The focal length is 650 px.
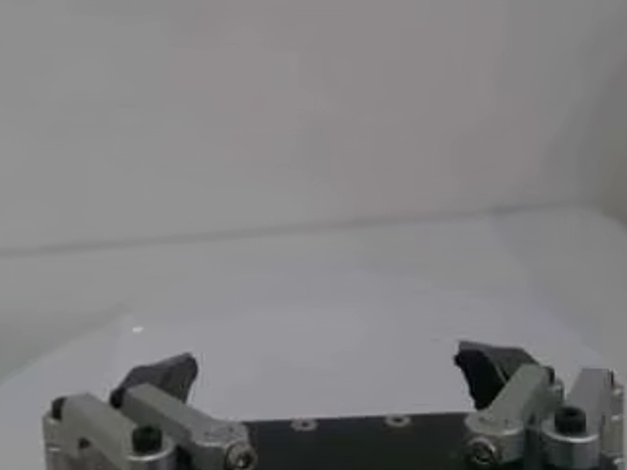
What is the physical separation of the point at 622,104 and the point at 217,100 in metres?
0.372

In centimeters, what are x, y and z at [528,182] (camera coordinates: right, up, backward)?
(20.4, 5.0, -61.8)

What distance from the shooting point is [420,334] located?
393 mm

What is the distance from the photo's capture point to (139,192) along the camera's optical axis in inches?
25.21

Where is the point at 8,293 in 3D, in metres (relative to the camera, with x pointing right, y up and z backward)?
(-0.272, -0.052, -0.566)

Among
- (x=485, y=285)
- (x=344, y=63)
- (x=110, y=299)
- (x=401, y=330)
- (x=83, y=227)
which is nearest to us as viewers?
(x=401, y=330)

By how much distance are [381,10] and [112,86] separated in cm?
26.2

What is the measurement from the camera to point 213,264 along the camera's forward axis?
0.581 meters

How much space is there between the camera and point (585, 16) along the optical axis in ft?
1.842

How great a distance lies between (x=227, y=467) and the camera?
144 mm

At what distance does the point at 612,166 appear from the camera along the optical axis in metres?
0.609

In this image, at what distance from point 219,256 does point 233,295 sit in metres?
0.101

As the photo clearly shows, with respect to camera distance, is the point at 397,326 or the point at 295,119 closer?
the point at 397,326

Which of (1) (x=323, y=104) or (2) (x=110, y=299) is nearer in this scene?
(2) (x=110, y=299)

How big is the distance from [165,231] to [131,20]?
0.208 meters

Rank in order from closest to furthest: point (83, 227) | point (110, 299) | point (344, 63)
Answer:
point (110, 299), point (344, 63), point (83, 227)

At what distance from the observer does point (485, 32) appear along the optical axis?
570mm

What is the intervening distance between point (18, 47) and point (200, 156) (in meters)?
0.199

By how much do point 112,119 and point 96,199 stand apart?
0.086 m

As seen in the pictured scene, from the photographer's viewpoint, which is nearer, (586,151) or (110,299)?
(110,299)

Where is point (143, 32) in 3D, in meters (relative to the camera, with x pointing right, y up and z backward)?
(-0.157, 0.188, -0.584)

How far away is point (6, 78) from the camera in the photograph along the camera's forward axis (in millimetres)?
605

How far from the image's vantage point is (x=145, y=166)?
24.83 inches
